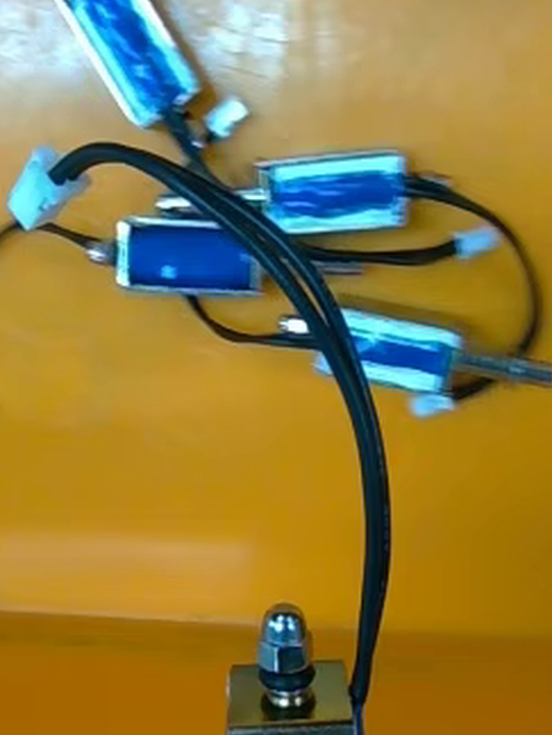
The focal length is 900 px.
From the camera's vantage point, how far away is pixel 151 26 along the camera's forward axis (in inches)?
7.24

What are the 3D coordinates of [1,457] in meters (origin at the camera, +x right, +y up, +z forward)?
(-0.068, -0.023, 0.223)

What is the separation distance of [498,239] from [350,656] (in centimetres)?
10.4

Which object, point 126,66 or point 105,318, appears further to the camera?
point 105,318

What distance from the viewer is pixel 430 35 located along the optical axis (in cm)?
19.0

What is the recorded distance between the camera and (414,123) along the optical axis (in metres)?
0.19

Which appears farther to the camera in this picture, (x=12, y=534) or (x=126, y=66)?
(x=12, y=534)

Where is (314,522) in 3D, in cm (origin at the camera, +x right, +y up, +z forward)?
(0.9, -3.8, 21.6)

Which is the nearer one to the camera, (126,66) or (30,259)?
(126,66)

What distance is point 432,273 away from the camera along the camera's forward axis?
0.20 m

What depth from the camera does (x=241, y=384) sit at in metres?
0.21

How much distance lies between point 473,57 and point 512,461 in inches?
3.51

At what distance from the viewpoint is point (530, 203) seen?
7.65 inches

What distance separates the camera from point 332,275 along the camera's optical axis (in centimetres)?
20.3

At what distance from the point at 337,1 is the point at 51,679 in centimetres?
16.5

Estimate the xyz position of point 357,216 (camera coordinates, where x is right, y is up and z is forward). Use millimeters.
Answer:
(17, 31, 188)

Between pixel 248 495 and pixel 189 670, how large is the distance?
1.75 inches

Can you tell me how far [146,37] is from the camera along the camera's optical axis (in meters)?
0.18

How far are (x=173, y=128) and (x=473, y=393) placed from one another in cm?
8.7

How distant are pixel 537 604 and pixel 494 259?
0.09 metres

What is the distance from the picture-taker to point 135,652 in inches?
8.59
